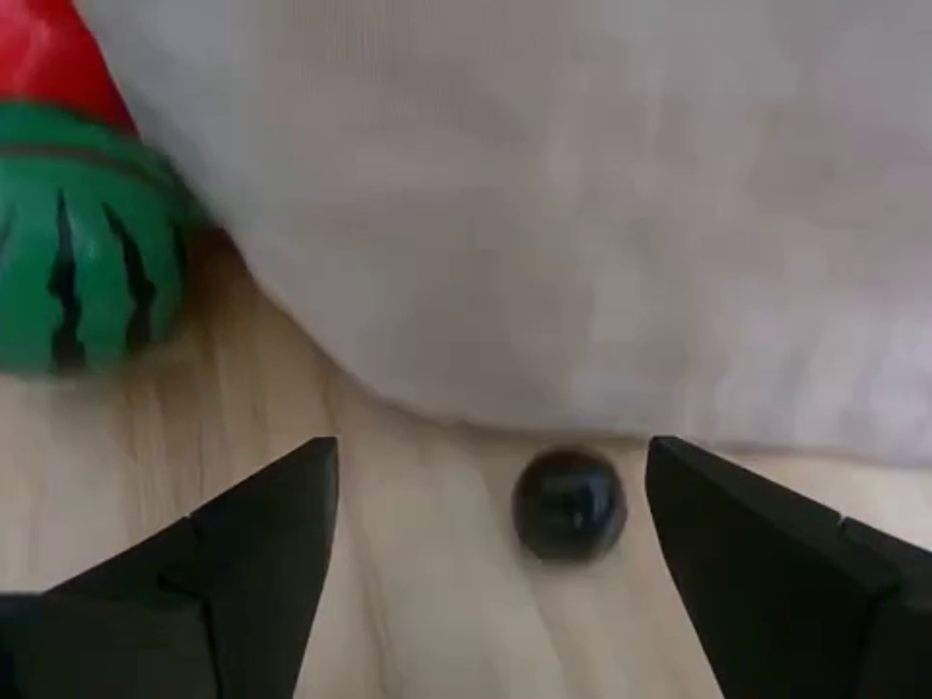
1. If this photo were flipped upside down, would the red fruit at (x=24, y=55) appear below the striped green melon?
1: no
2: yes
2: yes
2. Starting from the middle of the photo, should the arm slide right or left to touch the red fruit at (x=24, y=55)?
1: left
2: right
1: left
3. Camera's-eye view: which sideways move, right or left, would carry the gripper clear of the striped green melon?
1: left
2: right
2: right
